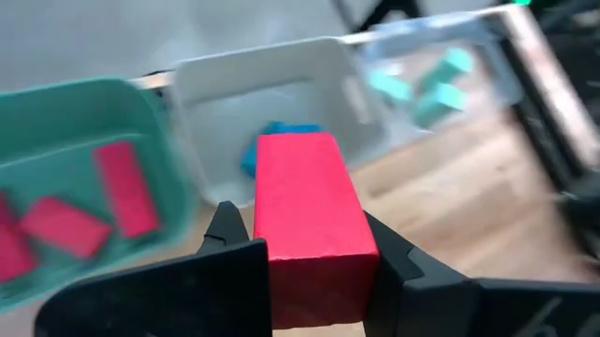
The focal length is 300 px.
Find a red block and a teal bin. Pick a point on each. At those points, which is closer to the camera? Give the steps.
Red block: pixel (311, 225), depth ≈ 7.6 cm
Teal bin: pixel (63, 120), depth ≈ 26.2 cm
Depths: 7.6 < 26.2
Closer: red block
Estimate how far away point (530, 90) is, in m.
0.512
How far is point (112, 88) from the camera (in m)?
0.251
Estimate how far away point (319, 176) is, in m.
0.094
